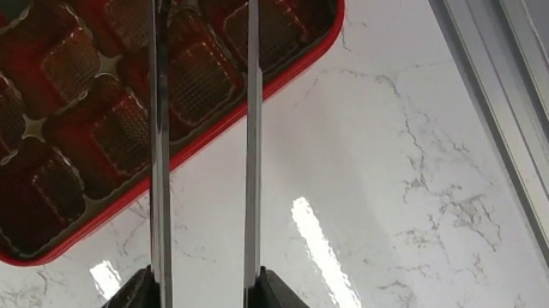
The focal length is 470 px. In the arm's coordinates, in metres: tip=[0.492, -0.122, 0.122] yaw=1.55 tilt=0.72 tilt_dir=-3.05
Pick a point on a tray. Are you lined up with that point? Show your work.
Tray: pixel (28, 134)
Going straight down, the gripper lands at: (226, 223)
Error right in the image ≈ -0.082 m
Error up in the image ≈ 0.047 m
Image right, in the arm's axes = (cos(yaw), sin(yaw)) = (cos(1.55), sin(1.55)) = (0.021, 1.000)
Image up, in the arm's axes = (-sin(yaw), cos(yaw)) = (-1.000, 0.021)
Move = error right × image right + error up × image up = -0.082 × (0.021, 1.000) + 0.047 × (-1.000, 0.021) = (-0.049, -0.081) m
Goal = tip + move = (0.492, -0.122) + (-0.049, -0.081) = (0.443, -0.203) m
Distance to move = √((-0.049)² + (-0.081)²) = 0.095 m
Lined up (within 0.02 m)? 0.095 ≥ 0.02, so no
